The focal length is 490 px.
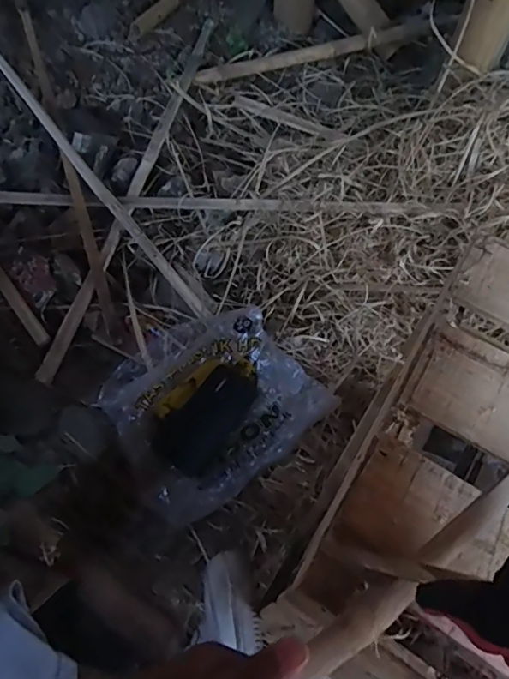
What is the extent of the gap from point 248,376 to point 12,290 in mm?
425

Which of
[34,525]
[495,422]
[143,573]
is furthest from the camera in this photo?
[143,573]

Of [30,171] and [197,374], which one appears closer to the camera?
[197,374]

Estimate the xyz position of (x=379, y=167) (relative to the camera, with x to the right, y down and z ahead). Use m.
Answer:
(0.234, -0.322, 0.916)

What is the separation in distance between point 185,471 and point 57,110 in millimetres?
781

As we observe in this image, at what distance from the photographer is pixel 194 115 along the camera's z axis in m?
1.05

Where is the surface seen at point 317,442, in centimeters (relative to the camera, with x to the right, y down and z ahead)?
(8.9, 14.6, 69.0)

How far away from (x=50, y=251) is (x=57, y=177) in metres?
0.20

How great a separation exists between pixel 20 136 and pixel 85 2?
402 millimetres

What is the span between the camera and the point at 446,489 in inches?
12.59

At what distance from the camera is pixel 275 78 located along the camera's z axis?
1.12 meters

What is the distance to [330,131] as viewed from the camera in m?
1.02

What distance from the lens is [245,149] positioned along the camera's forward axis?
1.03 m

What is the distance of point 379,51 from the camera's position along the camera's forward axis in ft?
3.83

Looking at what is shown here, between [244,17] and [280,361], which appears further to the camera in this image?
[244,17]

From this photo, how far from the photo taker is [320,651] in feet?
0.83

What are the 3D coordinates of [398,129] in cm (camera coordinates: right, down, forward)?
(26.5, -38.7, 90.3)

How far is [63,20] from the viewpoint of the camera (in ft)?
3.62

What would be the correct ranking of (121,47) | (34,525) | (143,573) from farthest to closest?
(121,47), (143,573), (34,525)

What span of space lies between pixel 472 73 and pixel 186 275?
65.7cm

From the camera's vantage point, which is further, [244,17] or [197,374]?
[244,17]

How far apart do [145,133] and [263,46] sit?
0.38m

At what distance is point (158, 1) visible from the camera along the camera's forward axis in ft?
3.75
